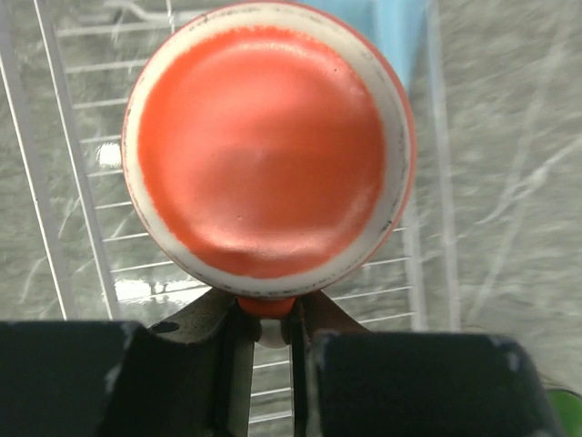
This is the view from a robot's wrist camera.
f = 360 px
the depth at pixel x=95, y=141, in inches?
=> roughly 12.4 in
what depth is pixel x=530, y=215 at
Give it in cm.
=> roughly 37.0 cm
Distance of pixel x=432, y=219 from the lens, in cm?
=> roughly 35.9 cm
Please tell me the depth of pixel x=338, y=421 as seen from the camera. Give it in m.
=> roughly 0.030 m
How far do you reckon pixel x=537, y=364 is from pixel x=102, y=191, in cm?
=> roughly 49.4 cm
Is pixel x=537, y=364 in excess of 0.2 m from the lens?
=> yes
